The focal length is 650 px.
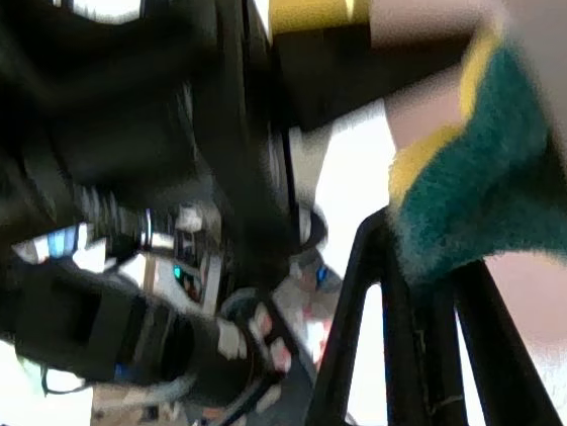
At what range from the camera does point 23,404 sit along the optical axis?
1.574 metres

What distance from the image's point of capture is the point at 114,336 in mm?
506

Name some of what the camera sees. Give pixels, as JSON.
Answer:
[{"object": "sponge", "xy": [488, 181]}]

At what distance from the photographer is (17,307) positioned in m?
0.465

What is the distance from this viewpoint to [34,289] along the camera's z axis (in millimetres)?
473

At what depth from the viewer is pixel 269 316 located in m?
0.657

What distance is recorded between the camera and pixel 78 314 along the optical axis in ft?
1.612

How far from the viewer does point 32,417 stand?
1.585 m
